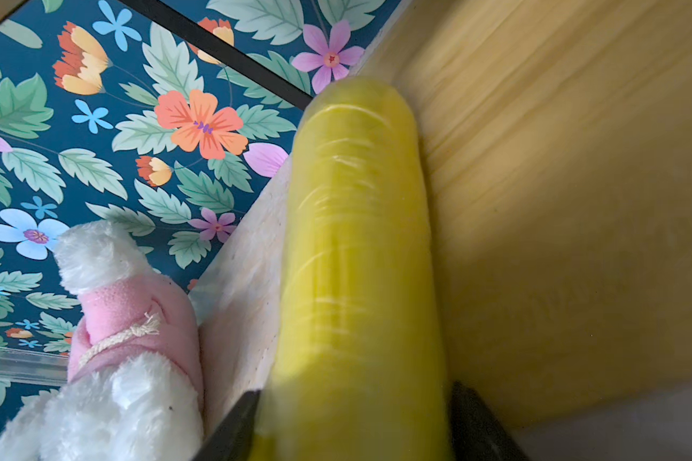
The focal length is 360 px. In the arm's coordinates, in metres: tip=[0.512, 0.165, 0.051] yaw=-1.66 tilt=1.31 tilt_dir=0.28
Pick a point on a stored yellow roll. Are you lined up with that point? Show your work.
Stored yellow roll: pixel (351, 456)
Where the gripper would land if lowered straight down: (367, 411)
Offset right in the picture ≈ 0.011 m, ignoring height (the point only appears left of the landing spot because of the viewpoint)
Offset up in the picture ≈ -0.010 m
Picture right, in the arm's axes = (cos(yaw), sin(yaw)) = (cos(-1.66), sin(-1.66)) = (-0.089, -0.996)
Picture up, in the arm's axes = (-sin(yaw), cos(yaw)) = (0.996, -0.089)
Move = offset right × picture right + offset up × picture up = 0.011 × (-0.089, -0.996) + (-0.010) × (0.996, -0.089) = (-0.011, -0.010) m
New position = tip + move = (0.512, 0.165) + (-0.011, -0.010) = (0.501, 0.155) m
Length of the move = √((-0.011)² + (-0.010)²) = 0.015 m
Lined up (within 0.02 m)? 0.015 < 0.02, so yes
